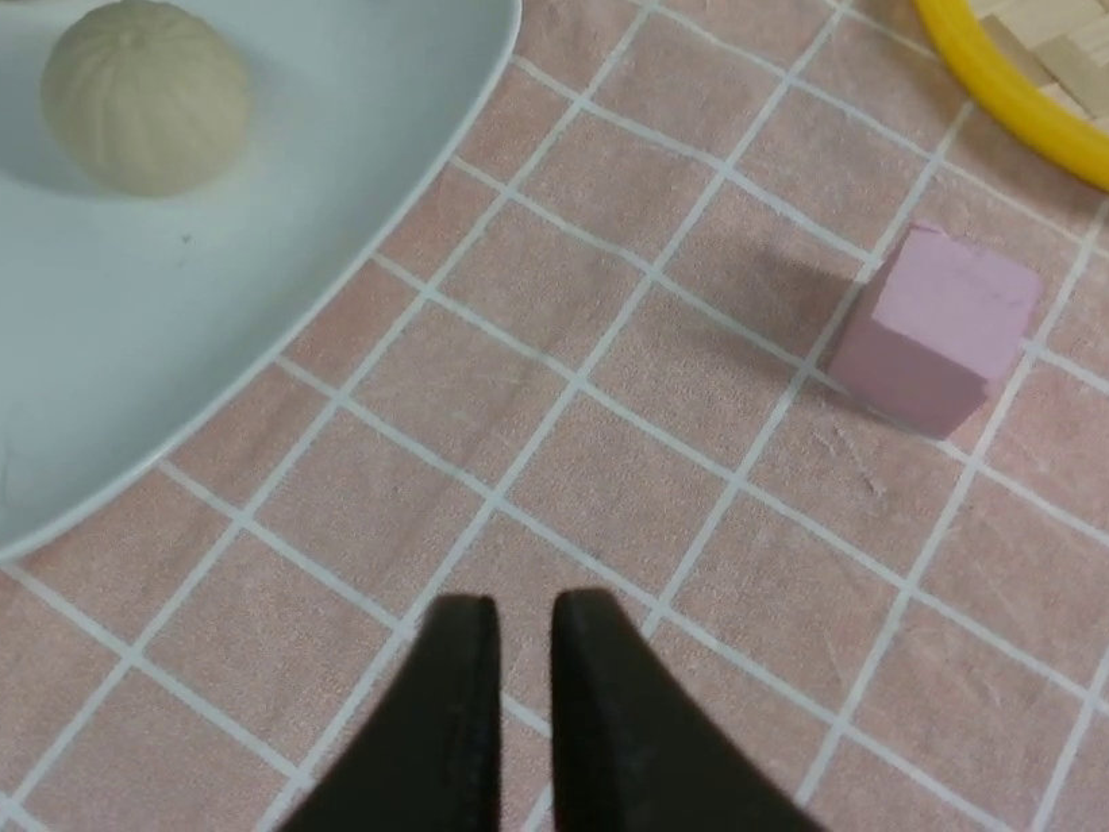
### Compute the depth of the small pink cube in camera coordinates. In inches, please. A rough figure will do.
12 inches.

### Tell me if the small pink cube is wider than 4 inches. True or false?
False.

